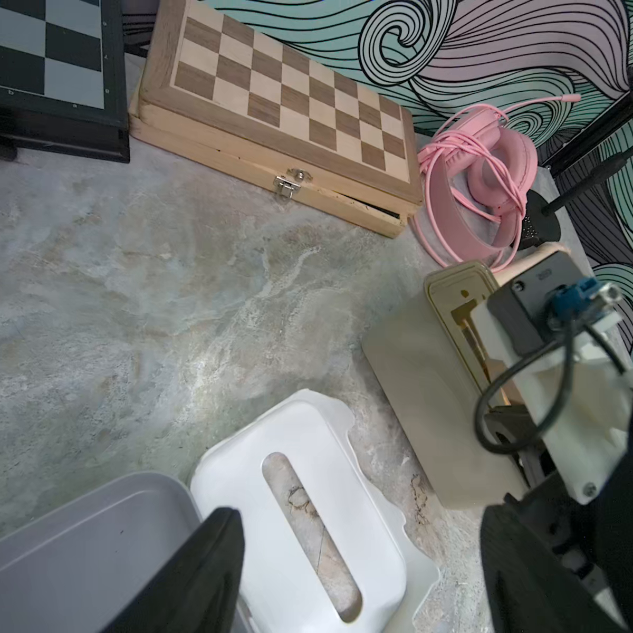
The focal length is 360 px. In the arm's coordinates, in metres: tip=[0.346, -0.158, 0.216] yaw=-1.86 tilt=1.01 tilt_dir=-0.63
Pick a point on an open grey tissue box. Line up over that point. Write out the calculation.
Open grey tissue box: pixel (53, 549)
Going straight down, the gripper lands at: (231, 515)
Error right in the image ≈ -0.100 m
Error up in the image ≈ -0.016 m
Image right, in the arm's axes = (cos(yaw), sin(yaw)) = (cos(-1.86), sin(-1.86)) = (-0.285, -0.958)
Image up, in the arm's axes = (-sin(yaw), cos(yaw)) = (0.958, -0.285)
Move = error right × image right + error up × image up = -0.100 × (-0.285, -0.958) + (-0.016) × (0.958, -0.285) = (0.013, 0.100) m
Target = tip + move = (0.346, -0.158) + (0.013, 0.100) = (0.359, -0.058) m
Length of the move = √(0.013² + 0.100²) = 0.101 m
Lined up to begin with (within 0.02 m)? 0.101 ≥ 0.02, so no
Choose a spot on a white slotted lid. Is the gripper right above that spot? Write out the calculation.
White slotted lid: pixel (246, 493)
Going straight down, the gripper lands at: (231, 515)
Error right in the image ≈ 0.008 m
Error up in the image ≈ 0.014 m
Image right, in the arm's axes = (cos(yaw), sin(yaw)) = (cos(-1.86), sin(-1.86)) = (-0.285, -0.958)
Image up, in the arm's axes = (-sin(yaw), cos(yaw)) = (0.958, -0.285)
Move = error right × image right + error up × image up = 0.008 × (-0.285, -0.958) + 0.014 × (0.958, -0.285) = (0.011, -0.012) m
Target = tip + move = (0.346, -0.158) + (0.011, -0.012) = (0.357, -0.170) m
Length of the move = √(0.011² + (-0.012)²) = 0.016 m
Lined up (within 0.02 m)? 0.016 < 0.02, so yes
